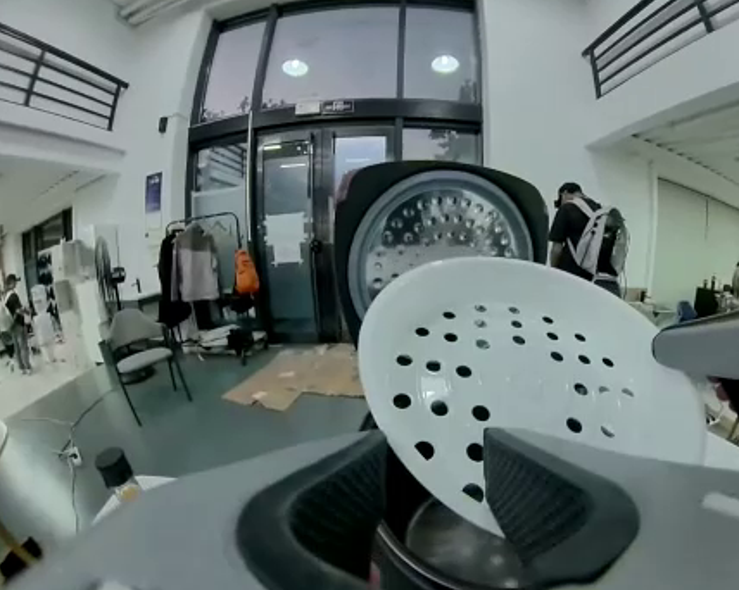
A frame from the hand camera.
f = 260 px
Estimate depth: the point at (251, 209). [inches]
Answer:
The camera is 111 in from the point at (251, 209).
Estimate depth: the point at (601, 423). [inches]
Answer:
The camera is 4 in from the point at (601, 423).
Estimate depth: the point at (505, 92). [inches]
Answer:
The camera is 81 in from the point at (505, 92).
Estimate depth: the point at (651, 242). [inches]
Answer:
The camera is 79 in from the point at (651, 242).
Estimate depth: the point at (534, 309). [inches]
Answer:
The camera is 6 in from the point at (534, 309).
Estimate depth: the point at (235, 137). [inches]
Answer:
The camera is 107 in from the point at (235, 137).
